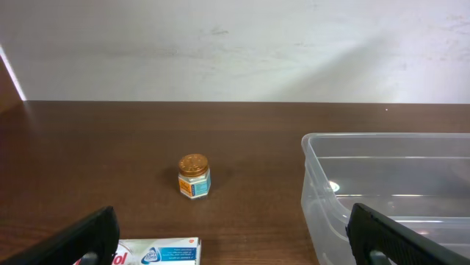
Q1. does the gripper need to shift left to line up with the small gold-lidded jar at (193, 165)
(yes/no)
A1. yes

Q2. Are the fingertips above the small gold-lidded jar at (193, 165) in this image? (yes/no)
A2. no

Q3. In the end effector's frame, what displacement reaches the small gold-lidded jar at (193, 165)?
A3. 58 millimetres left, 110 millimetres down, 201 millimetres forward

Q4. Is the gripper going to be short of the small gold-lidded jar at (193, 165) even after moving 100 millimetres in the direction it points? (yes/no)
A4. yes

